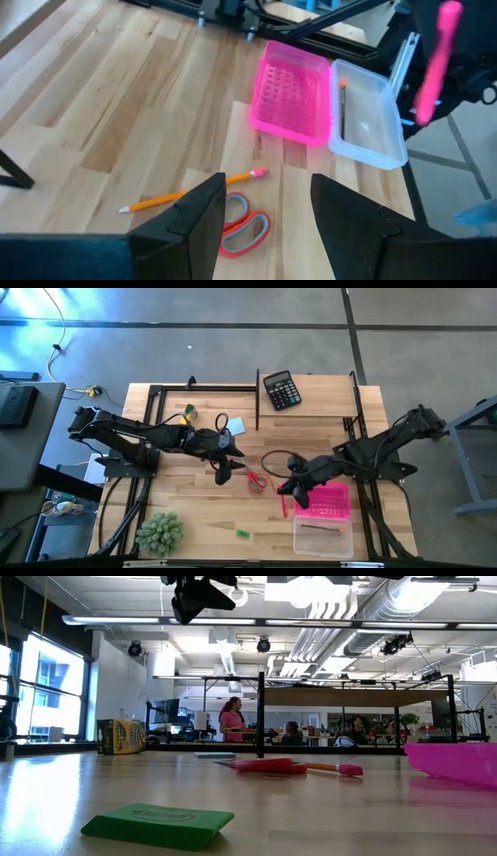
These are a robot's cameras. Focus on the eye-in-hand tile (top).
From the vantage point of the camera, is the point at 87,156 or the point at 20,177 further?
the point at 87,156

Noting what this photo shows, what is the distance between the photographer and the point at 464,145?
1.897 meters

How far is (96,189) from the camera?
0.994 ft

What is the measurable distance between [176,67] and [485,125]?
2.719 meters

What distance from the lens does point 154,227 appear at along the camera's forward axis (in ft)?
0.201

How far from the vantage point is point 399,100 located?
668 millimetres

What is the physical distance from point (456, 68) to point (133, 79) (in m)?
0.778

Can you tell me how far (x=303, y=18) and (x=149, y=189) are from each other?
58.8 centimetres

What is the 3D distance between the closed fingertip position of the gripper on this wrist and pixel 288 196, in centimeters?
26.5

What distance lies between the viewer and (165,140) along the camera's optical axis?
364 mm

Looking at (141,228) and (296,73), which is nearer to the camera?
(141,228)

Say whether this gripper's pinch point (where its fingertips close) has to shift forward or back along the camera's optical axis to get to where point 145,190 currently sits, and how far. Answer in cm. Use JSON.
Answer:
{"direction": "forward", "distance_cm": 20.8}

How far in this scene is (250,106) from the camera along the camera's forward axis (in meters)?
0.442

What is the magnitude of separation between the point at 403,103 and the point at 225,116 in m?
0.522

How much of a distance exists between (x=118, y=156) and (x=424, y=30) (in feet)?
1.995

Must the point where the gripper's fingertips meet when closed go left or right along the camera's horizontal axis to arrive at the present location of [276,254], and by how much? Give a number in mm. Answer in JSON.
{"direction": "right", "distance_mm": 22}

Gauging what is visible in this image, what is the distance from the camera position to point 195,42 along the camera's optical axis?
1.642 feet

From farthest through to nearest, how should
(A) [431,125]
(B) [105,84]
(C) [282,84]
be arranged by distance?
(A) [431,125]
(C) [282,84]
(B) [105,84]

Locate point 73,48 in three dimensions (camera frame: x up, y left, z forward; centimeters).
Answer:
(15.6, 29.3, 41.4)

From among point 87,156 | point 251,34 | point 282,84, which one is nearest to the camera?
point 87,156

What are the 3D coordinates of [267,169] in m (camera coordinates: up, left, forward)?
(-0.040, -0.026, 0.380)

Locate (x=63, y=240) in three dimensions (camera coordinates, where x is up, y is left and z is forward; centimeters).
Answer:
(-1.3, 2.6, 3.4)

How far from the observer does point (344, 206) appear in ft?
0.250

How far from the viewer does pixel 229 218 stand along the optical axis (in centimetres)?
32.4

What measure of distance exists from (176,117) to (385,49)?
1.605 ft

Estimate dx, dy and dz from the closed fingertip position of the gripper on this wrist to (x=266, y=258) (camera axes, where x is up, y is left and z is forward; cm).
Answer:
(-12.4, -0.9, 20.0)

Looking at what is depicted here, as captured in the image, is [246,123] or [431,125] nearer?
[246,123]
